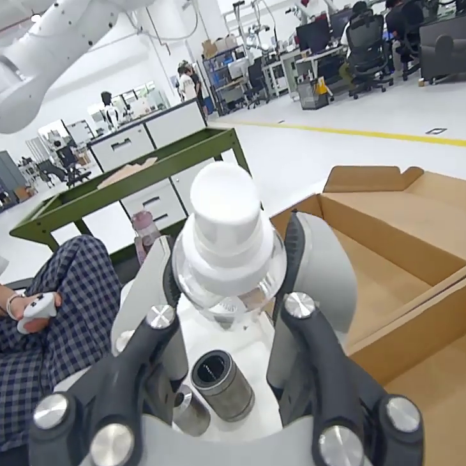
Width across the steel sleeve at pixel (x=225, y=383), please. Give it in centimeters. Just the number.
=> 4.8
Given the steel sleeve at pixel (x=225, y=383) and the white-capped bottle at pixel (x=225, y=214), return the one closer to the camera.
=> white-capped bottle
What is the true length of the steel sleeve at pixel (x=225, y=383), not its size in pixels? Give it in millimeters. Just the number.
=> 86
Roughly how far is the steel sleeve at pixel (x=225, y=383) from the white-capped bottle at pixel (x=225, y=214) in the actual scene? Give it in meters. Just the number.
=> 0.287
